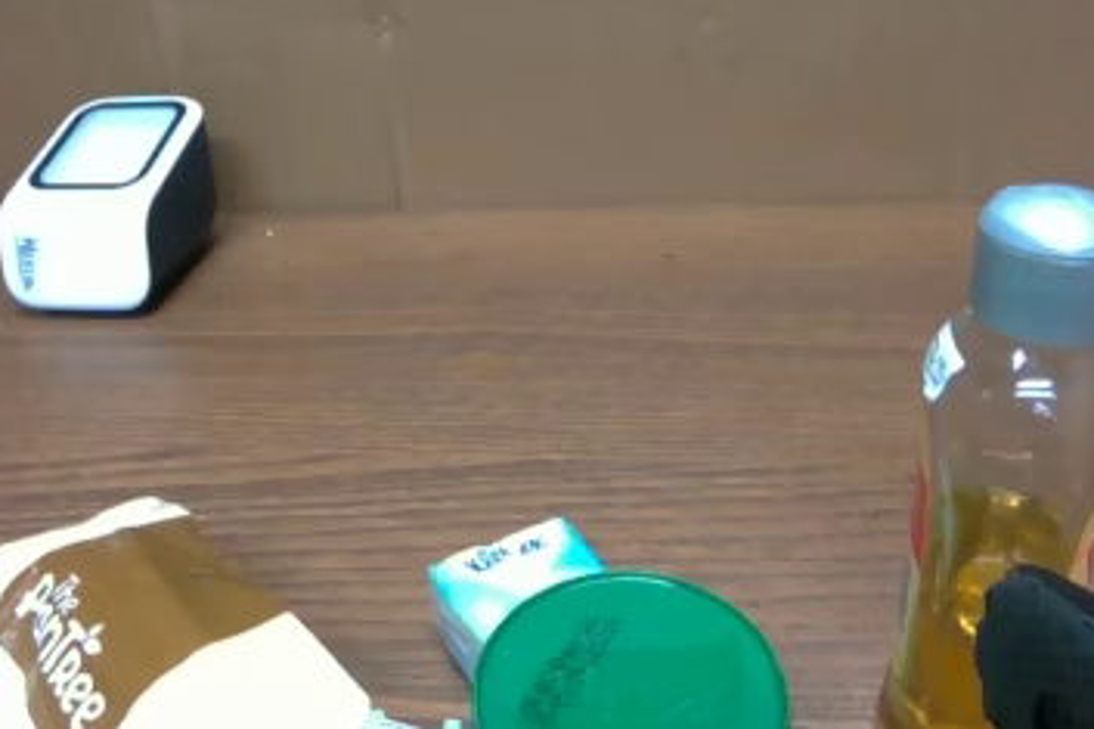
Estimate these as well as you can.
1. gripper aperture needed for the scanner?
About 116 mm
2. Identify the one closer to the camera: the scanner or the jar.
The jar
3. How far is the scanner at (103, 206) to the jar at (627, 690)?
About 419 mm
